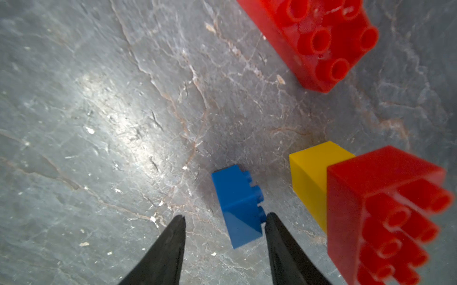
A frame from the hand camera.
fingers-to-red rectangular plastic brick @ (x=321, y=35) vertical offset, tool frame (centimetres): up 9.4
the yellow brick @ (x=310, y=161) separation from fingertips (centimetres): 6.5
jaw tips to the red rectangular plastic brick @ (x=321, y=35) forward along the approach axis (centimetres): 1.8
